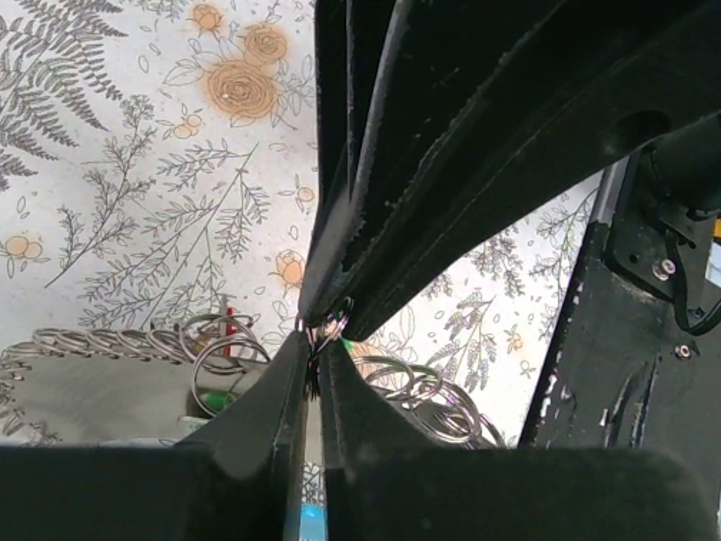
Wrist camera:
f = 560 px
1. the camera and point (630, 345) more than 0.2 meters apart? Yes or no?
Yes.
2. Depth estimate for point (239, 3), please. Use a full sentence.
In camera coordinates, point (239, 3) has a depth of 0.354 meters.
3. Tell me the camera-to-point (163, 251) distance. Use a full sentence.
The estimated depth of point (163, 251) from the camera is 0.277 meters.
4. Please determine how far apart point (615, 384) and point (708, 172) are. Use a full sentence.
The distance from point (615, 384) to point (708, 172) is 0.155 meters.
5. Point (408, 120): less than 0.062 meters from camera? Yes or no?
No.
